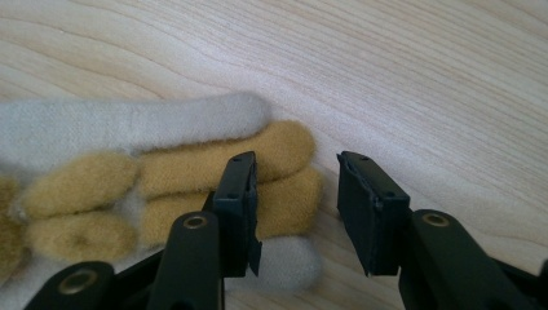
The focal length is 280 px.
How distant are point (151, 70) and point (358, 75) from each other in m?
0.094

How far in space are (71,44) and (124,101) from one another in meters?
0.041

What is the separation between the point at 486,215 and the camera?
113 millimetres

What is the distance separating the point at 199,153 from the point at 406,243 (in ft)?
0.223

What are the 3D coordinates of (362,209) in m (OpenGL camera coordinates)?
(0.024, -0.015, -0.076)

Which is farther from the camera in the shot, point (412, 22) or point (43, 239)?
point (412, 22)

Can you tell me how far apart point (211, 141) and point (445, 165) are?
0.315ft

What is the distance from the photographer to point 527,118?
0.393 ft

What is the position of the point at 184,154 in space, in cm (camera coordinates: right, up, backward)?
(-3.3, 0.0, -10.3)

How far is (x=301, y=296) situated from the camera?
4.24 inches

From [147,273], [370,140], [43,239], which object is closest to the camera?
[147,273]

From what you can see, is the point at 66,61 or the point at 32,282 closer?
the point at 32,282

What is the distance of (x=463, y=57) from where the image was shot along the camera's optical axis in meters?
0.126

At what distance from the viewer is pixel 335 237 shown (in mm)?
113

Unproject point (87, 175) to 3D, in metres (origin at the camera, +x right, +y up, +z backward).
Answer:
(-0.073, -0.008, -0.110)

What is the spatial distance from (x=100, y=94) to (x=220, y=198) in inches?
3.72

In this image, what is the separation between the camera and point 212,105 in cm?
11.8

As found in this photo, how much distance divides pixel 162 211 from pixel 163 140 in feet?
0.116

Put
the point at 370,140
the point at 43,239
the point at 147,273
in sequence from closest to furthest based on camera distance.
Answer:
the point at 147,273 < the point at 43,239 < the point at 370,140

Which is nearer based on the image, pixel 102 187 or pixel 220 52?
pixel 102 187

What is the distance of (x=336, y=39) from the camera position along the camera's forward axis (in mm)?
129

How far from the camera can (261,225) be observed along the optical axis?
0.296ft

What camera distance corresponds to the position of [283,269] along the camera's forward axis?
89mm
